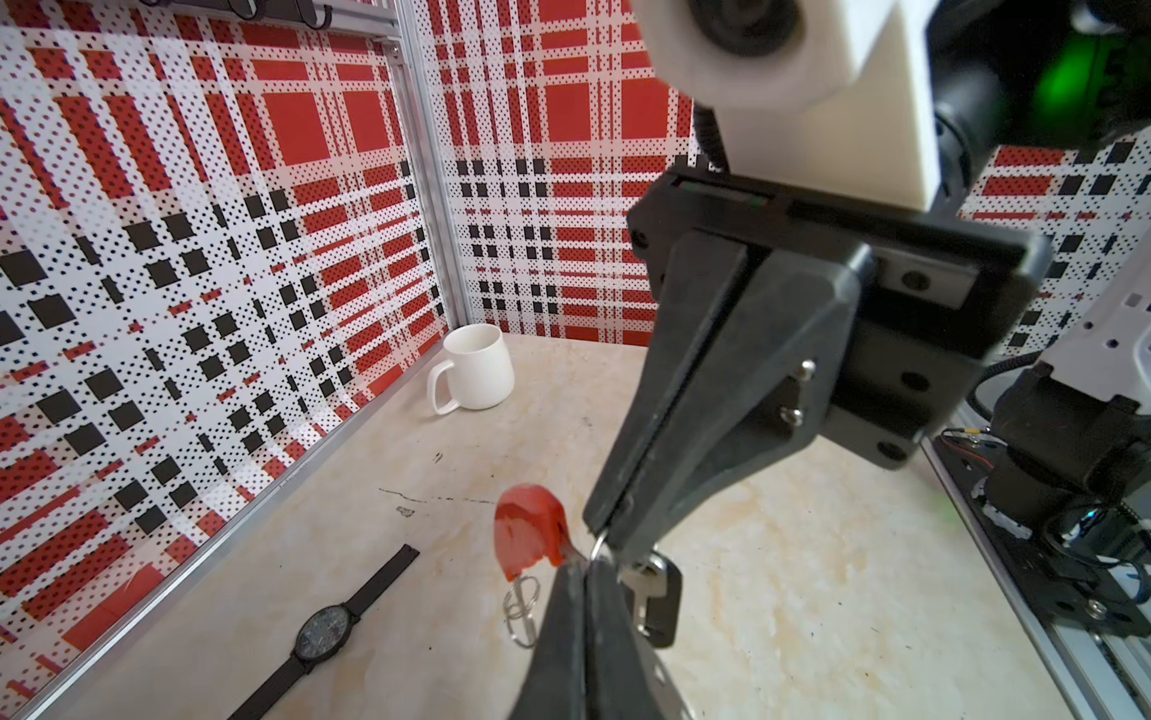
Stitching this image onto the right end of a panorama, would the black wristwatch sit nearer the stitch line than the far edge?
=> yes
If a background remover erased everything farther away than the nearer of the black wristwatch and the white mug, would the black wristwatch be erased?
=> no
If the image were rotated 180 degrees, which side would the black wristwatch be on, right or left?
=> right
